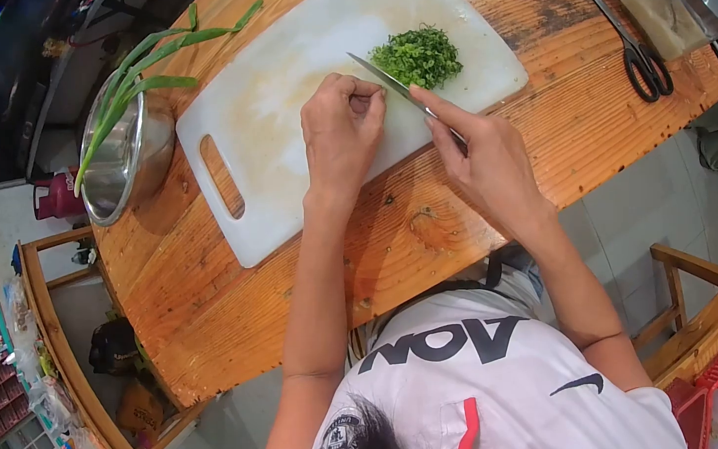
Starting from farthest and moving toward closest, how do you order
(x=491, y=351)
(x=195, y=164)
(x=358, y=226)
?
(x=195, y=164)
(x=358, y=226)
(x=491, y=351)

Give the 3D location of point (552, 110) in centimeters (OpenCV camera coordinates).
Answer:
(19.7, -12.6, 25.6)

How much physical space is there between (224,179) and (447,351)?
0.327m

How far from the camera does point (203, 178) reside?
0.364 metres

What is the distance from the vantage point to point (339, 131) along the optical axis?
23.9cm

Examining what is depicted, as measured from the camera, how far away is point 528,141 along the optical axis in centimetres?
26.8

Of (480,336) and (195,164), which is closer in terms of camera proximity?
(480,336)

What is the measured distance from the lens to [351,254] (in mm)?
331

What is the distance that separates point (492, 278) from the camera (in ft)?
1.188

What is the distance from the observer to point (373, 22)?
11.25 inches

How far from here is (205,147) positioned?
0.367m

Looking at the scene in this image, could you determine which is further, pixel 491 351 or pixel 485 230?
pixel 485 230

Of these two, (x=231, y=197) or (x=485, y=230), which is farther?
(x=231, y=197)

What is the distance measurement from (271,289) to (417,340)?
20.2cm

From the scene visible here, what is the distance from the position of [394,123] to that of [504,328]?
0.221 meters

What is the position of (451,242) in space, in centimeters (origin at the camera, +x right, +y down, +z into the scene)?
(9.5, 1.8, 30.3)

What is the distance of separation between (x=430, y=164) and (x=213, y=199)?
0.268 m

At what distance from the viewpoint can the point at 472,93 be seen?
26.8 cm

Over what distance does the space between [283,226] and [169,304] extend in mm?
276

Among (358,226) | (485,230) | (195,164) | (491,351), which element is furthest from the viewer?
(195,164)

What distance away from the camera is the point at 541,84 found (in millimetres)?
255

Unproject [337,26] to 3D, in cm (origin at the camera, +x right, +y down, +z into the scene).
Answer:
(-3.3, -23.0, 29.7)

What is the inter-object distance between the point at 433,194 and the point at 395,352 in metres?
0.159
